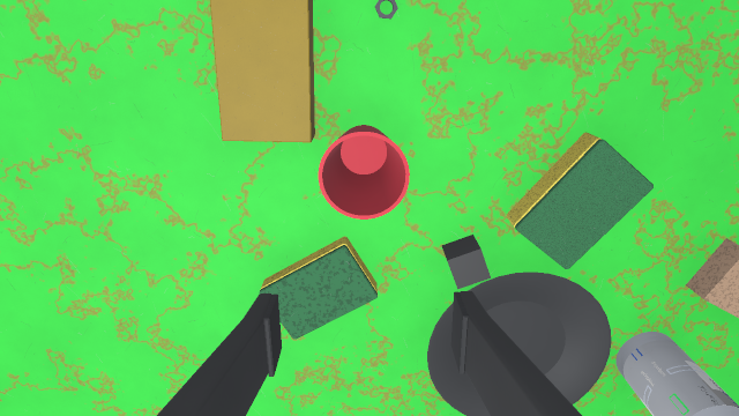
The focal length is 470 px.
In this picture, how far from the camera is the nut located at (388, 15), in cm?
37.4
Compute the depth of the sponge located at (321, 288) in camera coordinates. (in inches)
17.3
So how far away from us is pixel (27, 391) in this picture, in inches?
20.0
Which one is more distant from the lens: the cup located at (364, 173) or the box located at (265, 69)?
cup
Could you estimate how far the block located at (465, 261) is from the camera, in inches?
16.7
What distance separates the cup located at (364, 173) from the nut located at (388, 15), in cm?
13.3
